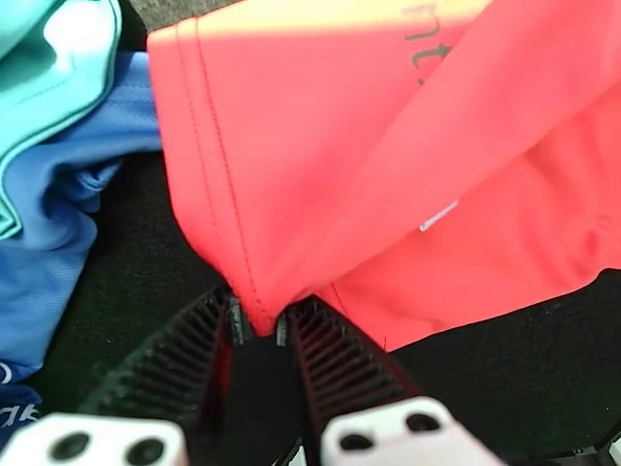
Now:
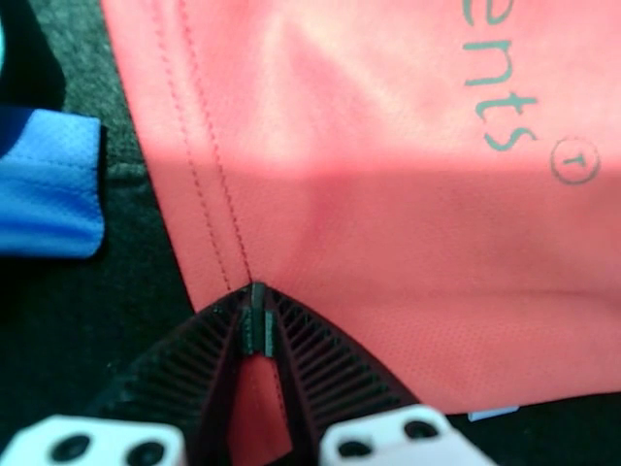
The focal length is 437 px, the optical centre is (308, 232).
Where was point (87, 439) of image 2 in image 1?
on the gripper
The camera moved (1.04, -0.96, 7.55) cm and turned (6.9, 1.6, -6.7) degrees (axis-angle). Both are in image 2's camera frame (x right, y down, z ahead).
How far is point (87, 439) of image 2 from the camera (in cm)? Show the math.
In image 1: it moves with the camera, so can't triangulate
Estimated depth ~ 7.3 cm
